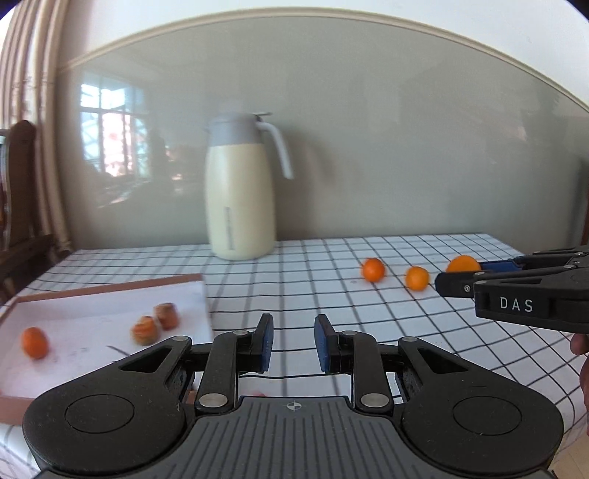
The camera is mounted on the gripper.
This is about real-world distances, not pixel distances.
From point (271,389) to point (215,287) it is 23 cm.
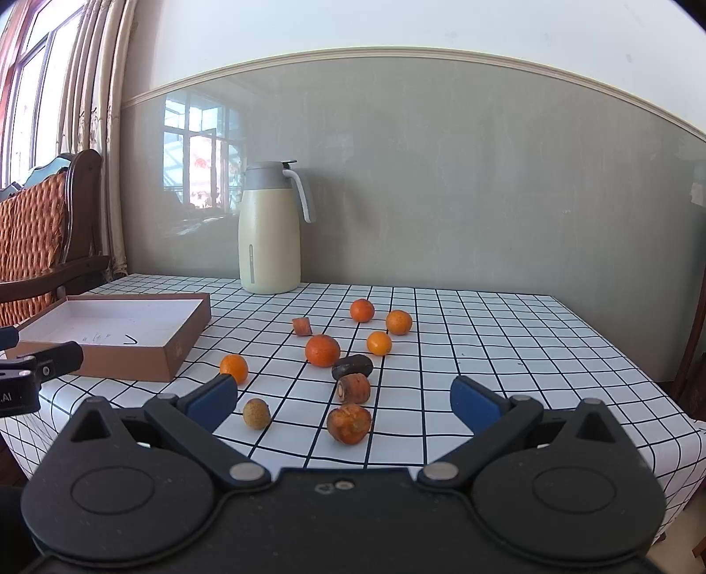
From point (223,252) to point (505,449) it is 86 cm.
